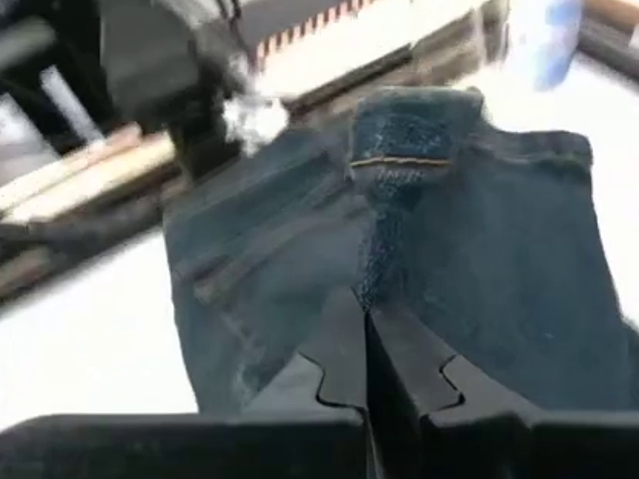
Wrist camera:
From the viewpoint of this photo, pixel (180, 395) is 0.36 meters away.
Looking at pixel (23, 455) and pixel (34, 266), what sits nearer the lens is pixel (23, 455).
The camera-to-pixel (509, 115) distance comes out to 0.46 meters.
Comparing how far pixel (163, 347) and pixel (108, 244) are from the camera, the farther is pixel (108, 244).
